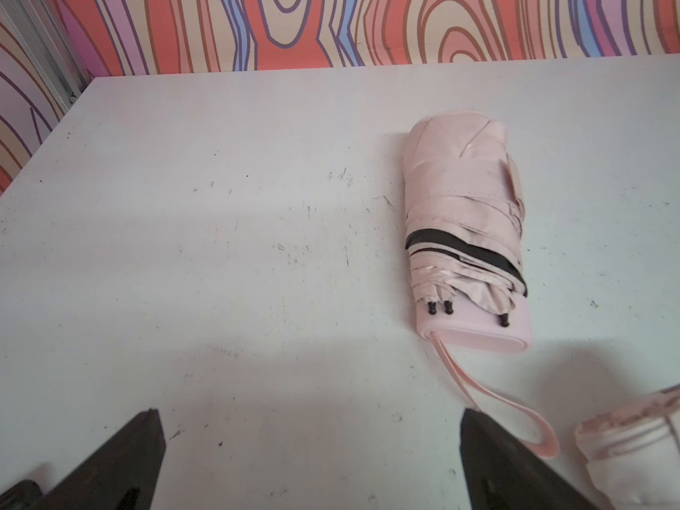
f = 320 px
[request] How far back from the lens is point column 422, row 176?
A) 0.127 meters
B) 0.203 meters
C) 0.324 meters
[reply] B) 0.203 meters
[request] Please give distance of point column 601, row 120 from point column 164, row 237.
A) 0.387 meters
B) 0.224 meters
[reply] A) 0.387 meters
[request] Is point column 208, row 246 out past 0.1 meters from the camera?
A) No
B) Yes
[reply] B) Yes
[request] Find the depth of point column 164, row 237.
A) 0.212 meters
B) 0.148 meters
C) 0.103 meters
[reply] A) 0.212 meters
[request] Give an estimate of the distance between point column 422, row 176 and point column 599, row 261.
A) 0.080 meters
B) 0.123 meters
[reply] B) 0.123 meters
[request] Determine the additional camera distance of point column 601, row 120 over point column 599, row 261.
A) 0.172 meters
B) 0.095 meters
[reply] B) 0.095 meters
